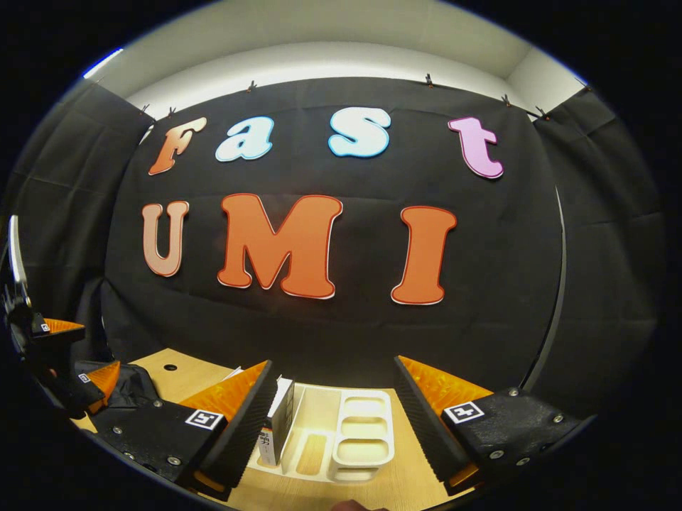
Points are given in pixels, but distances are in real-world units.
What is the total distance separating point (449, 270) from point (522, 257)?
29.3cm

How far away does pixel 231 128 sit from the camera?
0.68m

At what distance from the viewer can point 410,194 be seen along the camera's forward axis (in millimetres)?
600

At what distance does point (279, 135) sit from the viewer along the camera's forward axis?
0.66 meters

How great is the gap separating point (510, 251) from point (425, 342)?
16.51 inches

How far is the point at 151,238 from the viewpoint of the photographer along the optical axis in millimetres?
678

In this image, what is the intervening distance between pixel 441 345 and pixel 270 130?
0.99 meters

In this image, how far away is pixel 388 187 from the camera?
0.60 metres

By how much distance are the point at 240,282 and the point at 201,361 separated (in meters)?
0.46

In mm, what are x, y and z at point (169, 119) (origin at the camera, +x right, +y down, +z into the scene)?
(-882, -833, 730)

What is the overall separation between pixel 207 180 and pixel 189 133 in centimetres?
37.4

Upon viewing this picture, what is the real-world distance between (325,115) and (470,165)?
1.684 feet

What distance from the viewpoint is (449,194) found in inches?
23.27

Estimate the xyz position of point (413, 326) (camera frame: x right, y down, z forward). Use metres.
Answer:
(0.212, 0.233, 0.613)

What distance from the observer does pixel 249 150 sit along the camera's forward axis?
662 millimetres

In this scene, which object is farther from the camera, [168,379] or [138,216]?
[138,216]

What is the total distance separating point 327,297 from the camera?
0.62 meters

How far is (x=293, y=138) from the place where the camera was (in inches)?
25.56

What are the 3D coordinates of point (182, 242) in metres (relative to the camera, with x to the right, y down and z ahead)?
(-0.553, -0.057, 0.666)
